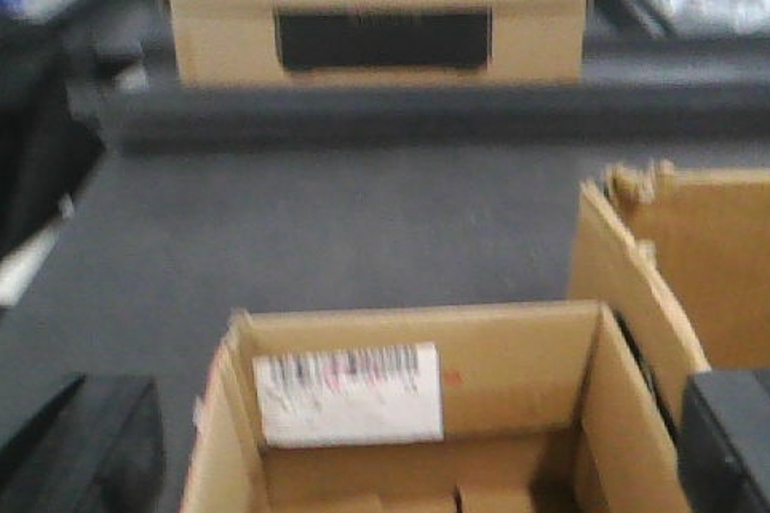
| real length of the white barcode label at 349,390 | 10 centimetres |
| camera range to the white barcode label at 349,390 | 42 centimetres |
